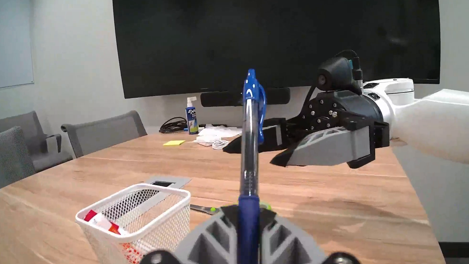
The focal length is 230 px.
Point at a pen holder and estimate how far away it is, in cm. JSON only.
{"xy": [159, 192], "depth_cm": 28.4}
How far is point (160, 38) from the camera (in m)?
1.196
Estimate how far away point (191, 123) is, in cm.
118.4
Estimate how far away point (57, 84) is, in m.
1.745
